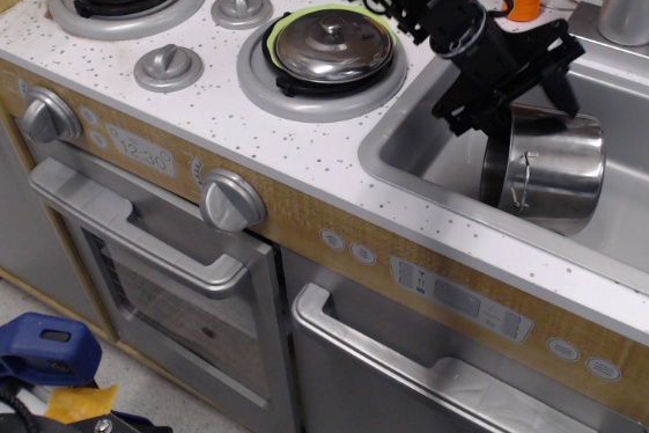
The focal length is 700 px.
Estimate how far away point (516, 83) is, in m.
0.466
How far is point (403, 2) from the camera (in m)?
0.420
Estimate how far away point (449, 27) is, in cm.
41.4
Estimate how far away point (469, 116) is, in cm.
47.4
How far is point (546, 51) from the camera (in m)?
0.453
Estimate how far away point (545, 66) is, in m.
0.453
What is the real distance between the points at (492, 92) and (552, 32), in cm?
5.8
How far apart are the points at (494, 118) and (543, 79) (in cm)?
4.2
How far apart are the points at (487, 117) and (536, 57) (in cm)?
5.0
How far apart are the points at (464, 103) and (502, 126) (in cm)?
3.4
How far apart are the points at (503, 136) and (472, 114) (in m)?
0.031
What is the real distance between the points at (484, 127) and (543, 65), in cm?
5.7
